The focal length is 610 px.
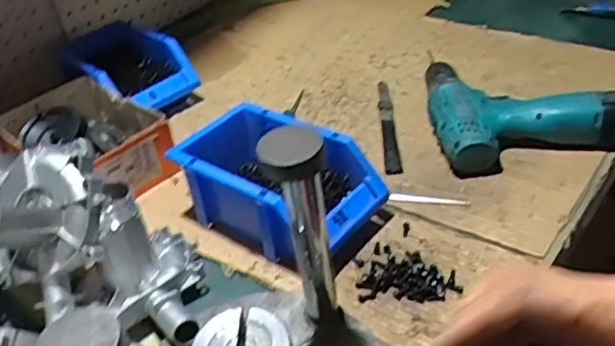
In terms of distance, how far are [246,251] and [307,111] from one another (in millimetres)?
232

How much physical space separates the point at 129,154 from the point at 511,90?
43.2 cm

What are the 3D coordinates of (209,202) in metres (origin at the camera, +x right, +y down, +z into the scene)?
(-0.093, 0.028, 0.578)

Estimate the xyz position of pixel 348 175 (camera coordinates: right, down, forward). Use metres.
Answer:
(0.039, 0.002, 0.577)

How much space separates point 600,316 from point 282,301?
0.30m

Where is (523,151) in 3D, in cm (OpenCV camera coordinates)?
(22.1, -2.2, 62.7)

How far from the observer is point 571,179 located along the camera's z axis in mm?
581

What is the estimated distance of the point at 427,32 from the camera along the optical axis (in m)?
0.81

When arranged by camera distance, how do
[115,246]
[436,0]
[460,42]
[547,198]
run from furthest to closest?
[436,0], [460,42], [547,198], [115,246]

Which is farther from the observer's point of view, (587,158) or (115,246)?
(587,158)

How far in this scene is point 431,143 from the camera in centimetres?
65.2

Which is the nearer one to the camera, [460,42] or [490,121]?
[490,121]

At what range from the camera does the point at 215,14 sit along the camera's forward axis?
0.93m

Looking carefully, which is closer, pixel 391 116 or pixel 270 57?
pixel 391 116

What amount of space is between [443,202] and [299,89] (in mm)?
255

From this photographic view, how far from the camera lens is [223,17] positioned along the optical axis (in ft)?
3.03

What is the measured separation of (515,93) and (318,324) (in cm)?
38.2

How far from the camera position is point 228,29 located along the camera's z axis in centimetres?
91.3

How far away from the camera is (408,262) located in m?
0.53

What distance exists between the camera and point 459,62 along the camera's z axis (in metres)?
0.74

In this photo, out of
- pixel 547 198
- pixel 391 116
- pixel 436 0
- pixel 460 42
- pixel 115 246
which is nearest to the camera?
pixel 115 246

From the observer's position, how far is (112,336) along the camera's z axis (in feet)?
0.92

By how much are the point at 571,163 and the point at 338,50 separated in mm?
344
